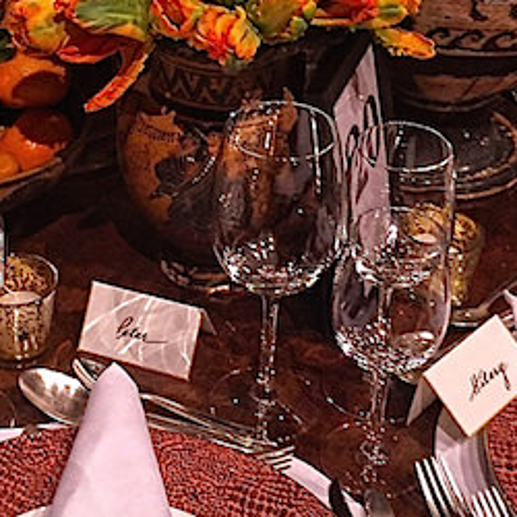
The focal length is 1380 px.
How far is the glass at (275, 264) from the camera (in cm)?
91.3
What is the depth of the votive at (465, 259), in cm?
107.9
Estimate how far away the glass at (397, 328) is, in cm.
89.0
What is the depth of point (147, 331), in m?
0.993
